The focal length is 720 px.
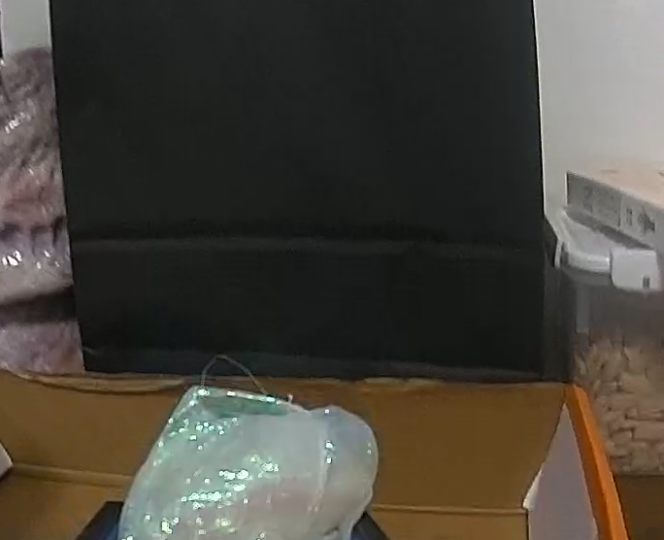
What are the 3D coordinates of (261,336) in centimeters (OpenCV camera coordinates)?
(-3.7, 3.5, 37.7)

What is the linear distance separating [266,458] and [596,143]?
14.14 inches

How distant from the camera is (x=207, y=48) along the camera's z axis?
0.345 metres

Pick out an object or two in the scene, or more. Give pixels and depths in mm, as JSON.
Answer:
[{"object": "black paper bag", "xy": [300, 106], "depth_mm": 341}, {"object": "crumpled iridescent plastic wrap", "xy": [247, 523], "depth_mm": 119}]

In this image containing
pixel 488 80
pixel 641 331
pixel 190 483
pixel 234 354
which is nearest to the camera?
pixel 190 483

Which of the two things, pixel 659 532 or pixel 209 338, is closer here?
pixel 659 532

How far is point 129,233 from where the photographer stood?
0.382 m

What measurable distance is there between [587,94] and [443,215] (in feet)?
0.505

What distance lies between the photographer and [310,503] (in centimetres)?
12.2

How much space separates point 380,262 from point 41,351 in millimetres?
222

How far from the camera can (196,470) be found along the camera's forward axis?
12.6 cm

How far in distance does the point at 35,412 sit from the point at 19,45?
281mm

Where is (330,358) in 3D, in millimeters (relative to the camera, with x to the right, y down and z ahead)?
(-1, 45, 369)

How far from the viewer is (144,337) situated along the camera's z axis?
15.52 inches

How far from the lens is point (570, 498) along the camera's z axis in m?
0.262

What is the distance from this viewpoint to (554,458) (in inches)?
11.98

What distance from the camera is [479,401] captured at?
1.037 ft
